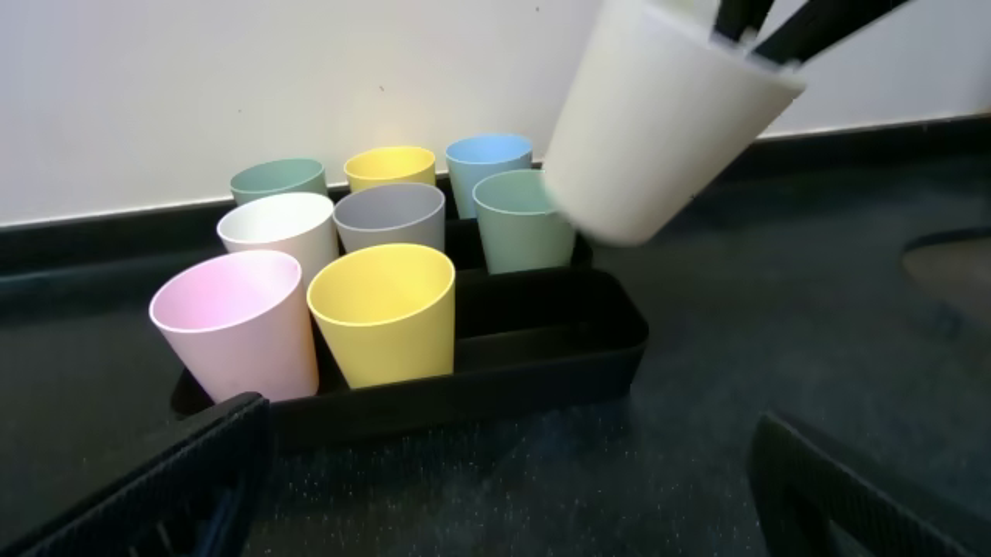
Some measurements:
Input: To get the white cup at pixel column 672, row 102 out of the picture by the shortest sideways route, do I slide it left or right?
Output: right
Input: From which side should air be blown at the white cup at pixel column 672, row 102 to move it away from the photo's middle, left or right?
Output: left
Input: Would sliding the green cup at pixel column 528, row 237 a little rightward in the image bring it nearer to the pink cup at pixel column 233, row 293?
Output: no
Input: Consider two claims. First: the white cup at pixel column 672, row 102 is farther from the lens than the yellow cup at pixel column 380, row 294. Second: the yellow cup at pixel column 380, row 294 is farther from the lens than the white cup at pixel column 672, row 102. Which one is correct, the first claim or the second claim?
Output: the second claim
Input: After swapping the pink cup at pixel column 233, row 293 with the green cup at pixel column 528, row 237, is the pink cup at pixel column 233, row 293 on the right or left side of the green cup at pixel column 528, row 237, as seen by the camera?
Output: right
